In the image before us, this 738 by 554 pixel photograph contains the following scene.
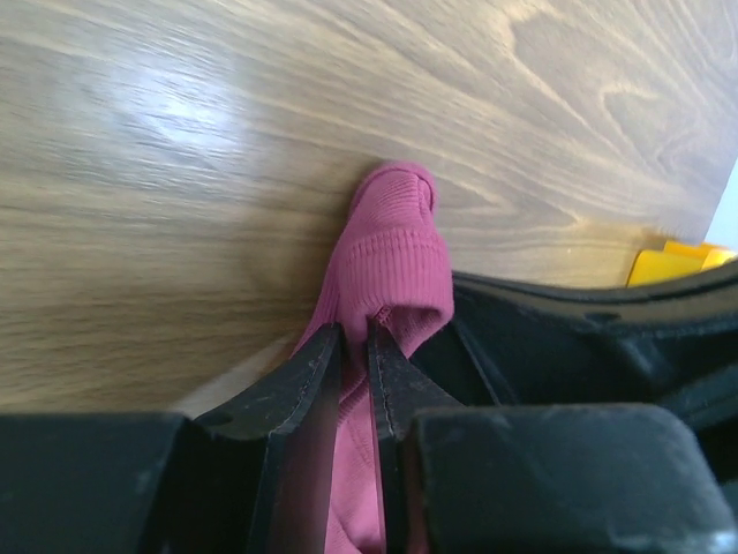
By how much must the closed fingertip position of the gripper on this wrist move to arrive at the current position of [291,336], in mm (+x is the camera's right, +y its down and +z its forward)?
(-22, 2, 6)

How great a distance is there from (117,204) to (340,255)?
59 millimetres

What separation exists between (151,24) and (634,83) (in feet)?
0.942

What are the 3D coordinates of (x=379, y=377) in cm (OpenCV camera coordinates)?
(0.2, 2.0, 9.6)

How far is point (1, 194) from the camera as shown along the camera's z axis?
0.297 feet

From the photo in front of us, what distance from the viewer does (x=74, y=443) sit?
0.033 m

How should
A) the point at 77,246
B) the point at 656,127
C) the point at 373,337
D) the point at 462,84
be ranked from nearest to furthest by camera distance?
the point at 77,246 → the point at 373,337 → the point at 462,84 → the point at 656,127

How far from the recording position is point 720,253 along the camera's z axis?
1.162ft

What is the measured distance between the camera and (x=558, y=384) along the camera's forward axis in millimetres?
127

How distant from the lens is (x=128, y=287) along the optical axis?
113 mm

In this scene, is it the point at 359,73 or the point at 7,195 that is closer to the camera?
the point at 7,195

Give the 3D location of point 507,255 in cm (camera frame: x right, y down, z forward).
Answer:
(7.2, -1.5, 24.0)

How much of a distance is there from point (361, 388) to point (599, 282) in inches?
10.89

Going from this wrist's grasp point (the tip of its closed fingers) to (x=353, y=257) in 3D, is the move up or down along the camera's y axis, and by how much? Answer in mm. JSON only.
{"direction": "up", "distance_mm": 23}

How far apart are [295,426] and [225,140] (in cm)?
8.2

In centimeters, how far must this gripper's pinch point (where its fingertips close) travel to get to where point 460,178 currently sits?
8.5

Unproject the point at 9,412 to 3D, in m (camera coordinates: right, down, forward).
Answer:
(-0.085, 0.030, 0.104)

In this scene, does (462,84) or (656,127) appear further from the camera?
(656,127)

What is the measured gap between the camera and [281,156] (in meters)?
0.130

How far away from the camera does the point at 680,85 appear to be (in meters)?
0.337

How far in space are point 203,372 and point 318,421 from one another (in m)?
0.059

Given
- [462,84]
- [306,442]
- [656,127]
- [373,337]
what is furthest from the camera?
[656,127]

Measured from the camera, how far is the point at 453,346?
0.471ft

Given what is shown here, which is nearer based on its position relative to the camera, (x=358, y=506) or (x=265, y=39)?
(x=265, y=39)

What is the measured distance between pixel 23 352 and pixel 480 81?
17.4 centimetres

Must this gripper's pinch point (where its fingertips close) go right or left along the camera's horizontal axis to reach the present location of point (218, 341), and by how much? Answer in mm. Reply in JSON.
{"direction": "left", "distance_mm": 41}

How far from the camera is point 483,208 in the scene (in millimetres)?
210
